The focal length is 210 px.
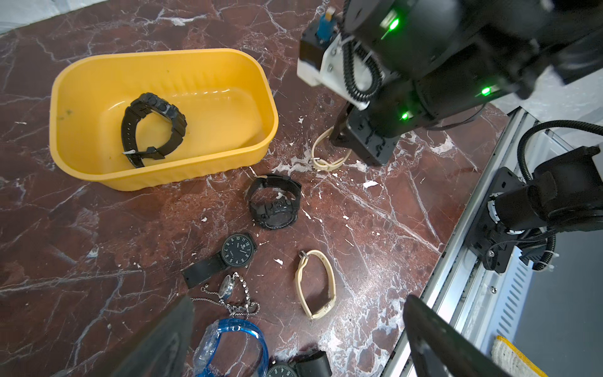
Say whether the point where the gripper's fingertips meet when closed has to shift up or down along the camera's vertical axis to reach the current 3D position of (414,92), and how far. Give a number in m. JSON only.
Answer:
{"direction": "up", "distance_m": 0.125}

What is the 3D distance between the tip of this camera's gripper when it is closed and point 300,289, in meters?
0.175

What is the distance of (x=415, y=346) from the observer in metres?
0.086

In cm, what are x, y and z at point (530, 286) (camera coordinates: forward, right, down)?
(34.1, 37.3, 15.1)

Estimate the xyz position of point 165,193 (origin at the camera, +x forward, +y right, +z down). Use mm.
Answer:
(286, -183, 8)

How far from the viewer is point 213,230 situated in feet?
0.925

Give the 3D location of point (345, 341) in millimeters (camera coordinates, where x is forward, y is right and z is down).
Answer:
(267, 57, 183)

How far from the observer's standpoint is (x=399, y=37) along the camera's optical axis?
5.09 inches

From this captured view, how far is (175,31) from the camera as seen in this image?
388 mm

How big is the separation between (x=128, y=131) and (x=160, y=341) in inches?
12.10

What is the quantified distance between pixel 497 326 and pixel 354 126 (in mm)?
351

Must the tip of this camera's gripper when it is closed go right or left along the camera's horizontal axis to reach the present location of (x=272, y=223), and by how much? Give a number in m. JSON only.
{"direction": "left", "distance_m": 0.037}

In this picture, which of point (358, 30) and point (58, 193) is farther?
point (58, 193)

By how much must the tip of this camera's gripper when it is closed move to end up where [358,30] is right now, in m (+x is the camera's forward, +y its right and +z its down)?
(0.041, 0.037, -0.145)

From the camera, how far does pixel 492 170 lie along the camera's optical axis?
1.376ft

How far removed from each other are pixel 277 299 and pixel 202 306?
3.49 inches

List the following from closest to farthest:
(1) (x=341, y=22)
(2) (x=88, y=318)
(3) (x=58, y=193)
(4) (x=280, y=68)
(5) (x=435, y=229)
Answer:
(1) (x=341, y=22), (2) (x=88, y=318), (3) (x=58, y=193), (5) (x=435, y=229), (4) (x=280, y=68)

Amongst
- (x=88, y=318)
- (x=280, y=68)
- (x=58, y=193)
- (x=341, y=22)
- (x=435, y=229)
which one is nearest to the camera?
(x=341, y=22)

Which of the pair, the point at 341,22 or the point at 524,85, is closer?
the point at 524,85

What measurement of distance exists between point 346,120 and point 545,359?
43.4cm

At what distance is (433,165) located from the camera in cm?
39.9

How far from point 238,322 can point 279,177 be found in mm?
173

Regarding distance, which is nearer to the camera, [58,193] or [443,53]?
[443,53]

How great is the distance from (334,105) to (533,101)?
1.670 feet

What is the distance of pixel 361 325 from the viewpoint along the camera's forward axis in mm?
277

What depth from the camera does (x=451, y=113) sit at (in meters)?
0.174

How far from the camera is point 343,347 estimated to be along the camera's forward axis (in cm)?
26.4
